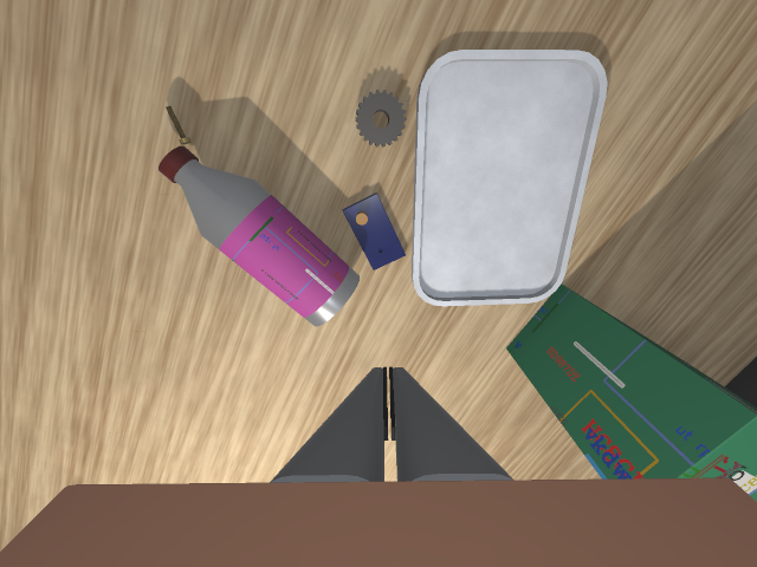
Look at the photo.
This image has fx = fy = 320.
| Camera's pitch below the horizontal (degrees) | 67 deg |
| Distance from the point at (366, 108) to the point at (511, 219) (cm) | 18.5 centimetres |
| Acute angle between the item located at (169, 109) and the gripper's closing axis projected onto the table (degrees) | 75 deg |
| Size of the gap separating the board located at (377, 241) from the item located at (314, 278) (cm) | 1.9 centimetres |
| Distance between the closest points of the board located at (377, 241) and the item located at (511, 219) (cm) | 0.8 centimetres |
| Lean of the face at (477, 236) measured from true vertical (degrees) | 90 deg |
